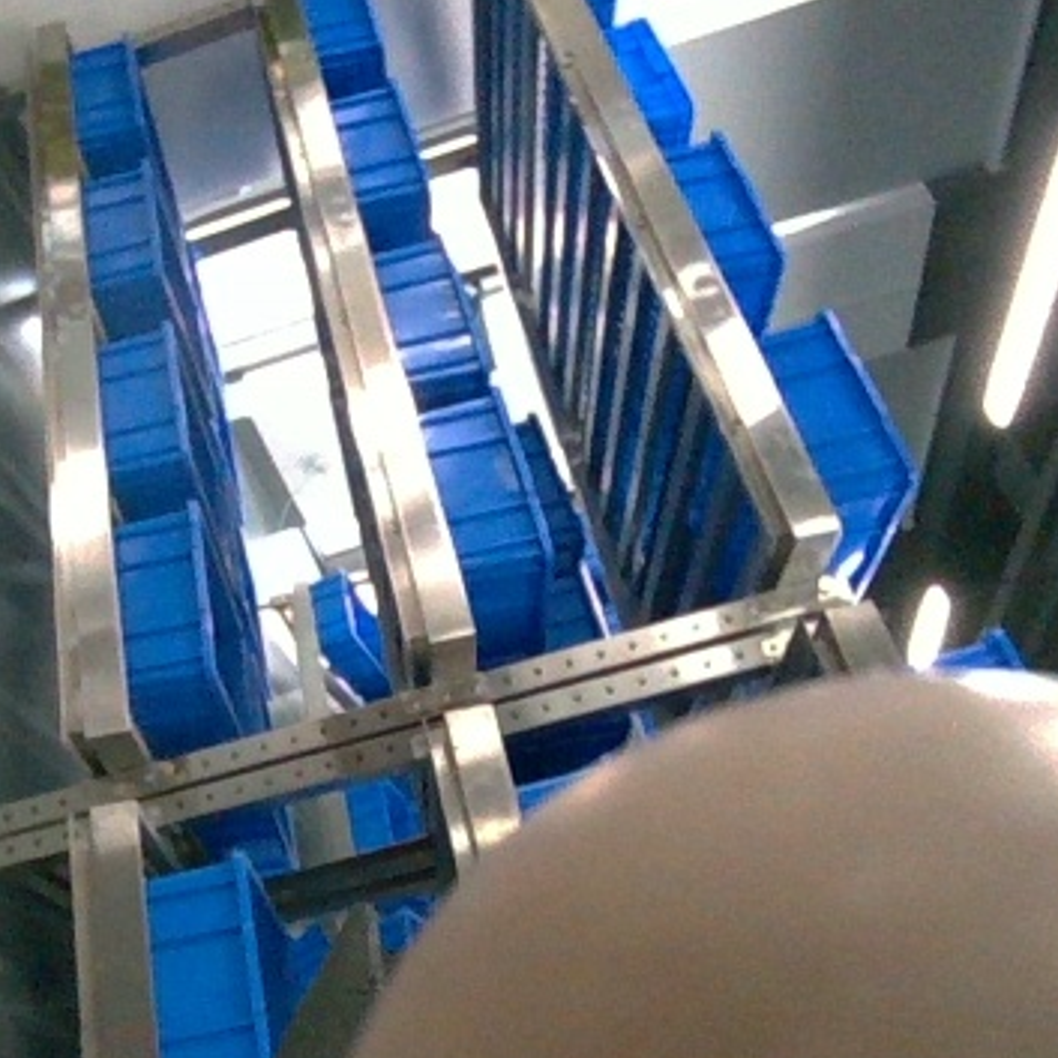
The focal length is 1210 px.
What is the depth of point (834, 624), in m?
1.643
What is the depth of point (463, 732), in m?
1.652
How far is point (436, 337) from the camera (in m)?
1.999
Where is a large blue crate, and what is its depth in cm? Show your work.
Pixel: (499, 529)
Edge pixels: (453, 540), (543, 517)
Apparent span = √((543 - 453)² + (540 - 517)²) = 93 px
True span ≈ 13.7 cm
Depth = focal length × true span / apparent span = 1210 × 13.7 / 93 = 178.2 cm
